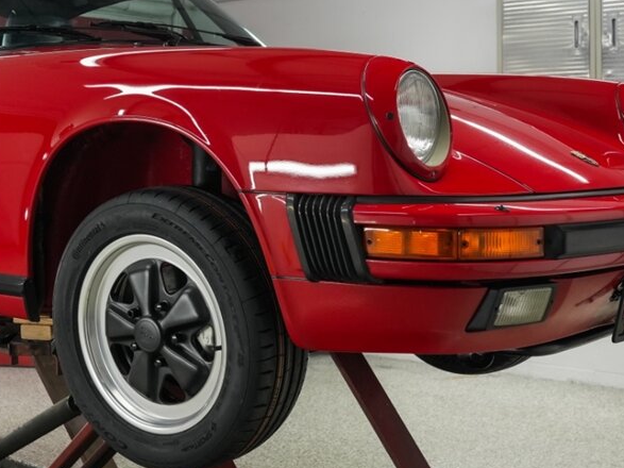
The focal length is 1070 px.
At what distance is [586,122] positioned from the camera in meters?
2.44

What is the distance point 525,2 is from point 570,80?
3.94 m

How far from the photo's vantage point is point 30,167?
2.01 meters

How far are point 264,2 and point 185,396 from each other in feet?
20.2

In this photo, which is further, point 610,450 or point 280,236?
point 610,450

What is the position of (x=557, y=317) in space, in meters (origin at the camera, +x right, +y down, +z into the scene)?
(0.42, 0.14, 1.90)

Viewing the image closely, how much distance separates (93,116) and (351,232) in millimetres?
560

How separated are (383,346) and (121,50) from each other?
78 centimetres

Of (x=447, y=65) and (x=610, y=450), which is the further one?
(x=447, y=65)

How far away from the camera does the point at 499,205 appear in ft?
5.61

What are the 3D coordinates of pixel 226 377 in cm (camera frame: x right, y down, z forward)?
(-14, 24, 177)

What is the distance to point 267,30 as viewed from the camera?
25.7ft

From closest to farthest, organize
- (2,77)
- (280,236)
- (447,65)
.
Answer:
(280,236), (2,77), (447,65)

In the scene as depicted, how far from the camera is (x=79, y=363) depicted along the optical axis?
6.44 ft

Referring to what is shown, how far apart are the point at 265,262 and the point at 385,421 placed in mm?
1035

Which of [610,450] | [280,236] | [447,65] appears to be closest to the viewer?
[280,236]

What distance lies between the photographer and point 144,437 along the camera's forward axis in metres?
1.90

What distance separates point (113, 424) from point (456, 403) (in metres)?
3.92

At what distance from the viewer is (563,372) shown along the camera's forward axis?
6.36 metres

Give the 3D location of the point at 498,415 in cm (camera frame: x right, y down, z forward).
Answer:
(90, 88, 543)

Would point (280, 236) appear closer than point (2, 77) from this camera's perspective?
Yes

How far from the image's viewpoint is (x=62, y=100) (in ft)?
6.46

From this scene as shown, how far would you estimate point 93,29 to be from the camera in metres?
2.34
